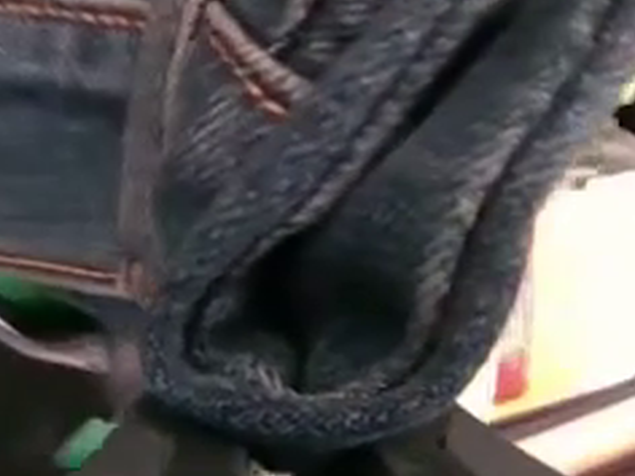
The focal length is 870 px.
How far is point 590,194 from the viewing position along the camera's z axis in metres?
0.276

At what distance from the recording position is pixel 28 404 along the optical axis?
204 millimetres

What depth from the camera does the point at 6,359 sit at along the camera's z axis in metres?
0.199

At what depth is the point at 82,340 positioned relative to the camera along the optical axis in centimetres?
20.7

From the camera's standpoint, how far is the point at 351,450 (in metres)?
0.075

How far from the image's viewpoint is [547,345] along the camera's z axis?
27.6 cm

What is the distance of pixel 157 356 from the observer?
8.0 centimetres

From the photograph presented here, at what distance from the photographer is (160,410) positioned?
0.074 metres

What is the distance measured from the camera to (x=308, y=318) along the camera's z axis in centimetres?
8.6
